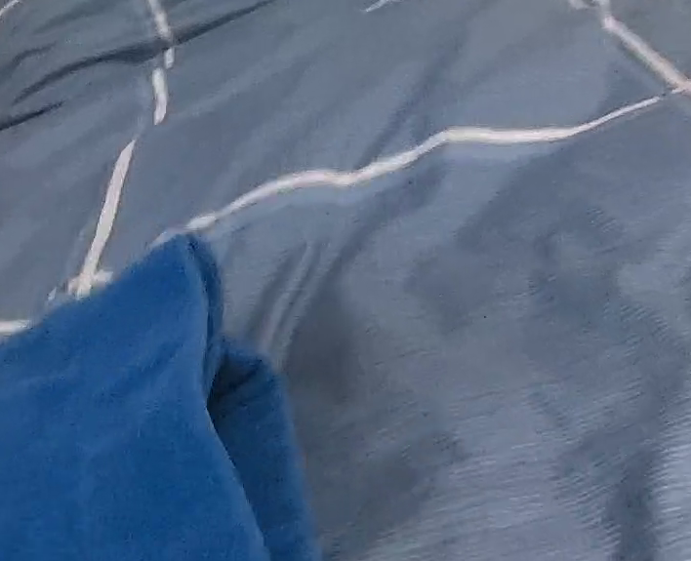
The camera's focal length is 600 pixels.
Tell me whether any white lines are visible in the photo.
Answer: Yes, there are white lines on the grey fabric.
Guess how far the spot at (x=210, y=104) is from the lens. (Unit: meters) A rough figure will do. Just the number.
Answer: 0.39
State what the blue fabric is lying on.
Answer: A grey fabric sheet or cover.
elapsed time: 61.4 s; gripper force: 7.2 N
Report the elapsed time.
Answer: The elapsed time is 61.4 s.
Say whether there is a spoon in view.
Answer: No, no spoon.
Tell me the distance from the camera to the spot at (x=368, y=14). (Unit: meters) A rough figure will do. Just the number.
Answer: 0.43
